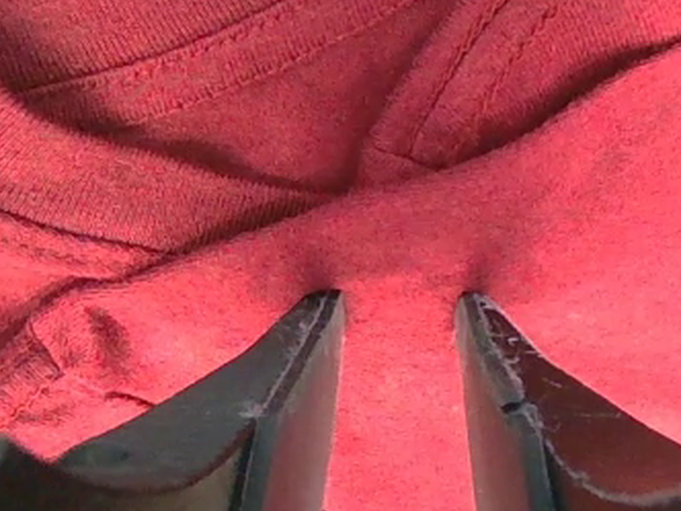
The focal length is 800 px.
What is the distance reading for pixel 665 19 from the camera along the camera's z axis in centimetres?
12.0

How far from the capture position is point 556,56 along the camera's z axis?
124mm

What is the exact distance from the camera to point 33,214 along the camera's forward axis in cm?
13.6

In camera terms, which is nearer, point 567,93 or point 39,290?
point 567,93

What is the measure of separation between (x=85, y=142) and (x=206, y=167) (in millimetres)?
19

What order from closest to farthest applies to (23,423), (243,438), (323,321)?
(243,438) < (323,321) < (23,423)

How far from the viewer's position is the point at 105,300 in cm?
14.9

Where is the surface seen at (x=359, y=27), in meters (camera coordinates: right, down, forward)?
(0.003, -0.035, 0.121)

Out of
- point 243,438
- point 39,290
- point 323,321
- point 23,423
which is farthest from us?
point 23,423

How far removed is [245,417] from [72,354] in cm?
8.1

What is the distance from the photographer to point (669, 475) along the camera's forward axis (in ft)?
0.223

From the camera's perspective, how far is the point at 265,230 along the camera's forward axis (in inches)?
5.53

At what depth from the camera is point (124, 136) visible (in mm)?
130

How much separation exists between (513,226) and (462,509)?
9.4 cm

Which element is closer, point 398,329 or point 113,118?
point 113,118

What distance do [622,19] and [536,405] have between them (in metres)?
0.065

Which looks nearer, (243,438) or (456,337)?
(243,438)

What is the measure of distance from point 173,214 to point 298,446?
5.5 cm

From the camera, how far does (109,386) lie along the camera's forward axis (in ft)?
0.550

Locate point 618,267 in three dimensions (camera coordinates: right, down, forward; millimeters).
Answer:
(53, 2, 150)

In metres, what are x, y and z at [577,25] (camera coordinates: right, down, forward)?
(0.037, -0.036, 0.120)

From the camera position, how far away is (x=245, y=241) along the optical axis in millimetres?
141

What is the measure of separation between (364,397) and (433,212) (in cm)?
5.2
